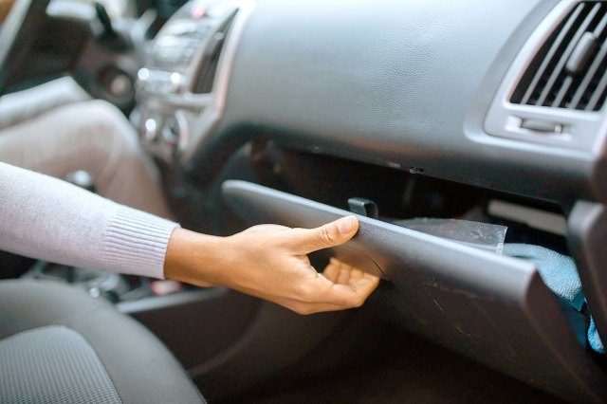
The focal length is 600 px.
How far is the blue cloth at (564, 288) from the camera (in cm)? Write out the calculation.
Edges: (504, 245), (605, 352)
Physical size ≈ 14.2 cm
Apparent size = √((605 - 504)² + (352 - 245)²) = 147 px
Depth = focal length × physical size / apparent size = 600 × 14.2 / 147 = 58.0 cm
